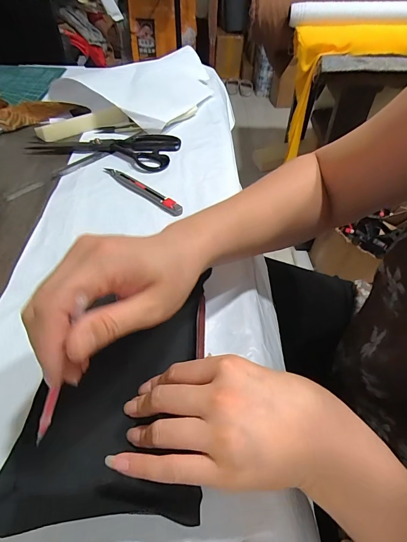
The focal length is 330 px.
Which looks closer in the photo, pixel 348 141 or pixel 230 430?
pixel 230 430

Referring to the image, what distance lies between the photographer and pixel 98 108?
602 mm

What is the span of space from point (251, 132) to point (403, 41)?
1.331 m

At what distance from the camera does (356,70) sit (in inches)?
32.15

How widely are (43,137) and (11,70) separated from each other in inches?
12.85

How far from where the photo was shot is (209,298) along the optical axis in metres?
0.361

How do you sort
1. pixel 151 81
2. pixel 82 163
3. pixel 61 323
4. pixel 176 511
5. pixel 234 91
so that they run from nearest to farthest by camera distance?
pixel 61 323, pixel 176 511, pixel 82 163, pixel 151 81, pixel 234 91

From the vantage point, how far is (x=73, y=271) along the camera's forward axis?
0.600ft

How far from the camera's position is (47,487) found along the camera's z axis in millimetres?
223

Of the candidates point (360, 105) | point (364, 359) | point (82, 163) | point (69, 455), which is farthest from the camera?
point (360, 105)

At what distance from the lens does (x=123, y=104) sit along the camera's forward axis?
2.049 feet

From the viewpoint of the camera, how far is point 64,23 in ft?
4.178

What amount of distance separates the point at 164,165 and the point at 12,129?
0.303 metres

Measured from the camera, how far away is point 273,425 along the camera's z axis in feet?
0.643

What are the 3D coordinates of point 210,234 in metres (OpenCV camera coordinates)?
(0.006, -0.029, 0.261)

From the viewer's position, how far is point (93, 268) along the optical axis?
18.0 cm

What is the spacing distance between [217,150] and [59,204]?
276 millimetres

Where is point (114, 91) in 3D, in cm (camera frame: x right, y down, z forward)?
(-16.2, -33.0, 60.5)

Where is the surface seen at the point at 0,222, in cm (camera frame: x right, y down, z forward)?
(-26.7, -6.4, 43.4)

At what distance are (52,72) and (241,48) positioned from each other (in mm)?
2008

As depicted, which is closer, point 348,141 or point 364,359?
point 364,359

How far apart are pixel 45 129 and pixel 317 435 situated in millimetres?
610
